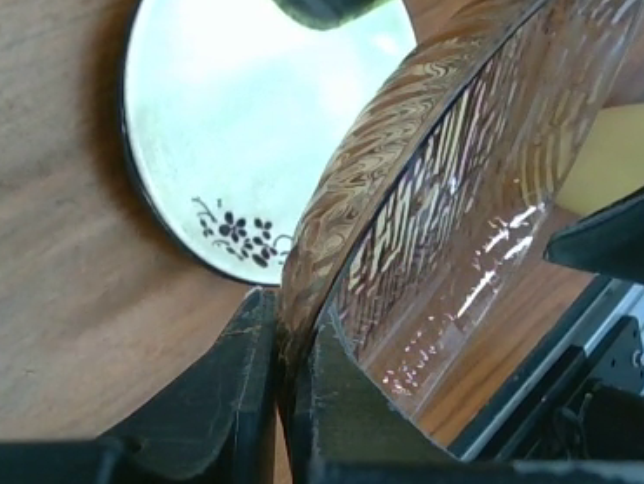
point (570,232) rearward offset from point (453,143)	103 millimeters
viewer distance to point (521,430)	464 millimeters
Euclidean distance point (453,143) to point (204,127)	124 millimeters
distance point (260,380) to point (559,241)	204 millimeters
